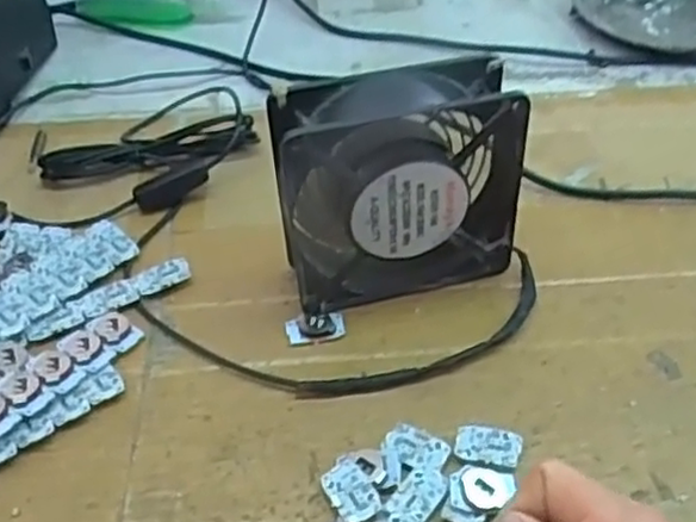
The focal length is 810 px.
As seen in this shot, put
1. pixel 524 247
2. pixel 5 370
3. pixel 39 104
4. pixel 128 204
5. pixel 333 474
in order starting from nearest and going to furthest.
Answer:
pixel 333 474, pixel 5 370, pixel 524 247, pixel 128 204, pixel 39 104

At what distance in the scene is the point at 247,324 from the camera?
437 mm

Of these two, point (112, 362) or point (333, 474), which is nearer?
point (333, 474)

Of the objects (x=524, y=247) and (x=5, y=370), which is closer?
(x=5, y=370)

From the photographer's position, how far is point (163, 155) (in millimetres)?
533

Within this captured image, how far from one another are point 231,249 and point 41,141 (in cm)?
17.9

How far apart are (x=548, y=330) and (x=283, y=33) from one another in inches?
13.63

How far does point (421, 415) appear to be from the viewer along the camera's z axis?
0.390 m

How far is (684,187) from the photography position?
49.8 centimetres

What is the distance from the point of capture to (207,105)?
58.9 centimetres

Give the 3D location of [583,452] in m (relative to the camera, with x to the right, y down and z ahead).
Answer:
(0.109, 0.088, 0.371)

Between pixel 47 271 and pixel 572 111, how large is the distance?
13.96 inches

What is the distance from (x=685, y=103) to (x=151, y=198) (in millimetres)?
371

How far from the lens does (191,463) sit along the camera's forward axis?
0.378 meters

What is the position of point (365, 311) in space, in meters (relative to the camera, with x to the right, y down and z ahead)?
(0.009, 0.027, 0.438)

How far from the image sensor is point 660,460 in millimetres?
365

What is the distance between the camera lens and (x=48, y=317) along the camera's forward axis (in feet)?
1.433

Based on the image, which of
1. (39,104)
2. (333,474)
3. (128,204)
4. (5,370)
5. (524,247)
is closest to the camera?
(333,474)

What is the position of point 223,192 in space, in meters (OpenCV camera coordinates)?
(-0.077, -0.043, 0.510)

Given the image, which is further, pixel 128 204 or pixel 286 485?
pixel 128 204

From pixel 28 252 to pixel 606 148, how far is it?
36.3cm

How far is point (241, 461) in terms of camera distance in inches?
14.86

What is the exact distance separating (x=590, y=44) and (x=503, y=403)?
1.155 feet
